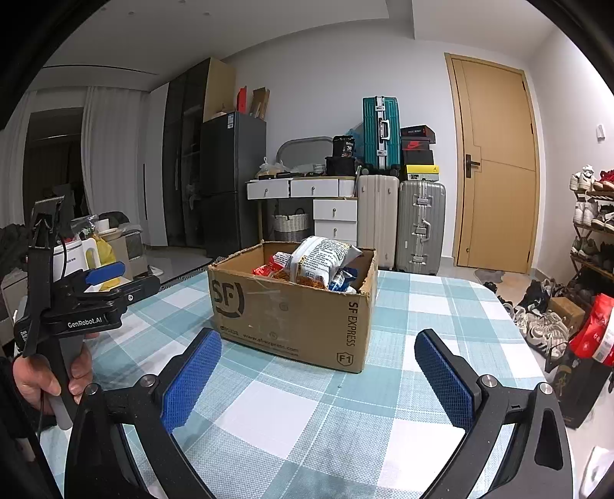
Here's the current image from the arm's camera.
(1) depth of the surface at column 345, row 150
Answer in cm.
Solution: 163.7 centimeters
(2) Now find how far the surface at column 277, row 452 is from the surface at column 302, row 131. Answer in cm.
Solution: 246.2 centimeters
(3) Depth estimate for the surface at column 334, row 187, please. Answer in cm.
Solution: 172.2 centimeters
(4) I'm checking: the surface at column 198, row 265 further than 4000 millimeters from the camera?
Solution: No
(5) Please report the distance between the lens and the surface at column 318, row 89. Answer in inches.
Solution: 75.0 inches
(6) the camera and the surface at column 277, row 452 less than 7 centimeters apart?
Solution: No
